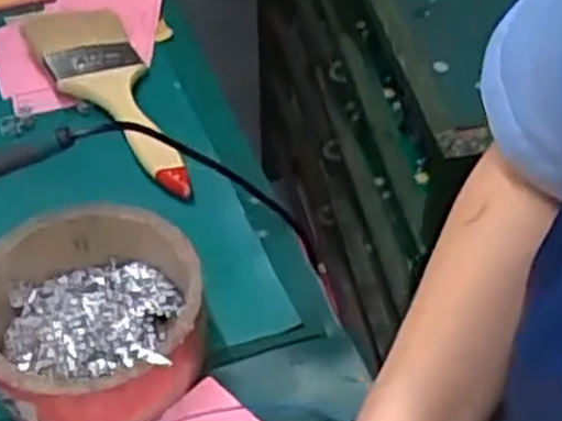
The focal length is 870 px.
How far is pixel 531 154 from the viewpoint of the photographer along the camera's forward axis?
0.36 meters

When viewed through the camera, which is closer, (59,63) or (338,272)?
(59,63)

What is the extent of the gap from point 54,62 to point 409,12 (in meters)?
0.35

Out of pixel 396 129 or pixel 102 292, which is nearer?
pixel 102 292

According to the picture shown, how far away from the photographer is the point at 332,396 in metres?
0.48

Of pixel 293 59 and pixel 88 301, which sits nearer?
pixel 88 301

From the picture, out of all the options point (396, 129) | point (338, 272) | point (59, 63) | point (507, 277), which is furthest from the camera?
point (338, 272)

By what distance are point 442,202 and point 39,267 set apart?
1.379ft

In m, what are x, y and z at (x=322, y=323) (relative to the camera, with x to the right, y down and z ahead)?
(0.024, 0.066, 0.508)

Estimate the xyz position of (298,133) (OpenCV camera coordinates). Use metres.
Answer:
(0.028, -0.121, 1.368)

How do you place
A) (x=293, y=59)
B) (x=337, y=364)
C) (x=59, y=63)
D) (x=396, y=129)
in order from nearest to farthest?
(x=337, y=364), (x=59, y=63), (x=396, y=129), (x=293, y=59)

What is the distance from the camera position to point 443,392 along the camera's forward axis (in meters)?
0.35

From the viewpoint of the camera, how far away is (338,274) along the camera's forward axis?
1.14 metres

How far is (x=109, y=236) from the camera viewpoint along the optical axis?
515 millimetres

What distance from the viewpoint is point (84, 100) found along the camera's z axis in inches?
24.26

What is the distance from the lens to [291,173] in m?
1.42

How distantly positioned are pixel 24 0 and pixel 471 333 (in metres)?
0.51

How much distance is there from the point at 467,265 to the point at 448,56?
436mm

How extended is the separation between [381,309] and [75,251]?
555 mm

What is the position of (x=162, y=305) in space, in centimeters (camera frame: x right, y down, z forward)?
(-6.9, 5.5, 50.9)

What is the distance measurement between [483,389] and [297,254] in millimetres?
216

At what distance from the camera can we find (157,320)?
501 millimetres

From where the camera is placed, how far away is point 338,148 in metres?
1.03
